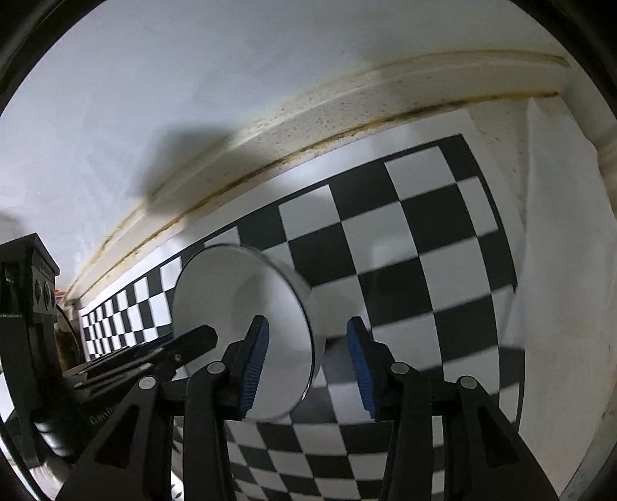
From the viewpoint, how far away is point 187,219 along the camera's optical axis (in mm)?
238

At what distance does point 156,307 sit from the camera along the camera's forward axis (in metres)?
0.265

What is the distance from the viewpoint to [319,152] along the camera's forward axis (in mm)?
180

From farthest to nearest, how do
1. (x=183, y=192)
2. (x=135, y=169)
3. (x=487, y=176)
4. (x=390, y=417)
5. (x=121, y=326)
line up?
1. (x=121, y=326)
2. (x=183, y=192)
3. (x=135, y=169)
4. (x=487, y=176)
5. (x=390, y=417)

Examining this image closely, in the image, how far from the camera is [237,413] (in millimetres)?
62

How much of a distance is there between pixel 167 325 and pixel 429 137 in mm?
339

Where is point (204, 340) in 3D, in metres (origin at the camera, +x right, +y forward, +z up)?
(-0.070, 0.146, -0.053)

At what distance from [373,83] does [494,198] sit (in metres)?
0.121

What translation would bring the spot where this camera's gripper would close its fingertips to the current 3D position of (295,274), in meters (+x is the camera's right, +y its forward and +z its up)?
(-0.010, 0.049, 0.028)

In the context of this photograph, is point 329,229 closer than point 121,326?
Yes

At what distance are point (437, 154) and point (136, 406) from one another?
0.218 meters

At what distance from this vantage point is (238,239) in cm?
20.9

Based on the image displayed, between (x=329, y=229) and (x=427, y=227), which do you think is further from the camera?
(x=329, y=229)

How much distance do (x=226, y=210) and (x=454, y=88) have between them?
0.237 m

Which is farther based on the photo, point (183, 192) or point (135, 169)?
point (183, 192)

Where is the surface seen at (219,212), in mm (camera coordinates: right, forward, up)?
(-85, 218, 49)

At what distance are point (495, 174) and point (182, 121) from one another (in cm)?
23.3

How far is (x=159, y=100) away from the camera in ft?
0.345

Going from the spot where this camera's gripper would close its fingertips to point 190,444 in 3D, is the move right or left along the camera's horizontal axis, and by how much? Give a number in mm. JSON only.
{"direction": "left", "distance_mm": 30}

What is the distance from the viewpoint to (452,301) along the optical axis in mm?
141

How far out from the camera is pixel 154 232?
263 millimetres

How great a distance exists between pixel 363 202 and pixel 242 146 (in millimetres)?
109

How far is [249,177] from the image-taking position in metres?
0.205

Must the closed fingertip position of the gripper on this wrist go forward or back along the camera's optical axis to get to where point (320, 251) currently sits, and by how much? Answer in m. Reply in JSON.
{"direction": "forward", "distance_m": 0.050}

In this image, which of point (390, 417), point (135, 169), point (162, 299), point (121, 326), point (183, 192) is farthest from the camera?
point (121, 326)

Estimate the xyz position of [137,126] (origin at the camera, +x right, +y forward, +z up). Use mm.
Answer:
(-121, 117, 98)

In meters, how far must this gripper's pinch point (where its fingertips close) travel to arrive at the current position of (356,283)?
0.057
